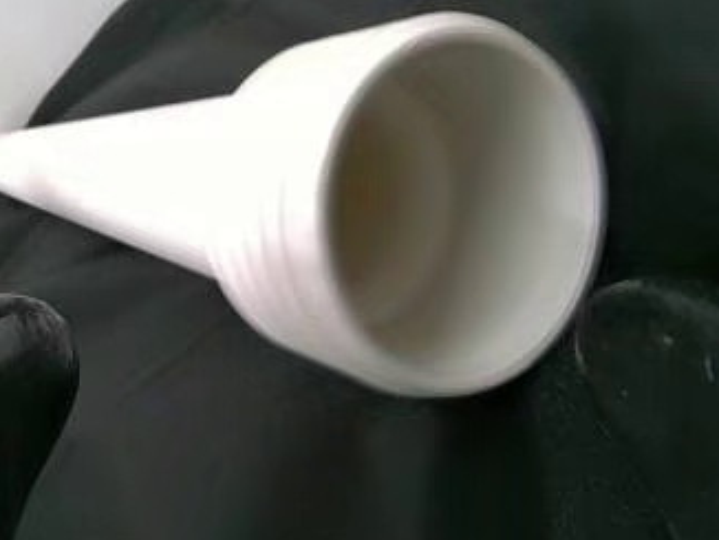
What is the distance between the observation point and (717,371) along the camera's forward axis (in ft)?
0.268

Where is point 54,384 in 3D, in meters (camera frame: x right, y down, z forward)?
(-0.032, 0.012, 0.089)

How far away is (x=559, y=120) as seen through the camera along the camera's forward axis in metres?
0.115

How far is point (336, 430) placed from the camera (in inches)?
5.46

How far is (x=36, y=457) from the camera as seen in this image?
0.084 meters

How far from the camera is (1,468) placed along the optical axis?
7.5cm

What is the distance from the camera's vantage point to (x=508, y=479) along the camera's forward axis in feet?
0.389

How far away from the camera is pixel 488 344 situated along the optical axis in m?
0.119

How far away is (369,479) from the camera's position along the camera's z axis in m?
0.130

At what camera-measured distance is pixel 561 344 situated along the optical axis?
0.127 meters
